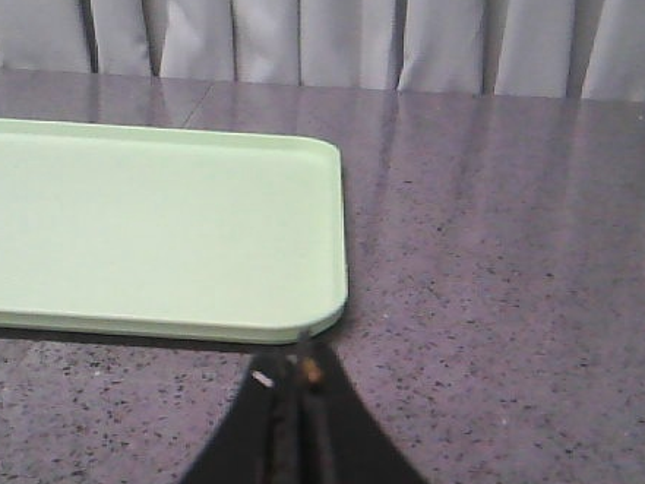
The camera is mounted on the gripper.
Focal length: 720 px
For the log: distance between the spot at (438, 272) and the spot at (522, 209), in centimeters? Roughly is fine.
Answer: 12 centimeters.
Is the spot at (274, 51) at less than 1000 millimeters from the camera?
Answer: Yes.
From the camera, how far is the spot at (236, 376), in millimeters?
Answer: 285 millimeters.
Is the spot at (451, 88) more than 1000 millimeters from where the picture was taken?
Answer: No.
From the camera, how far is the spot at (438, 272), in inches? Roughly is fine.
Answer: 15 inches.
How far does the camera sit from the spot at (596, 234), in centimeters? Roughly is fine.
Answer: 44 centimeters.
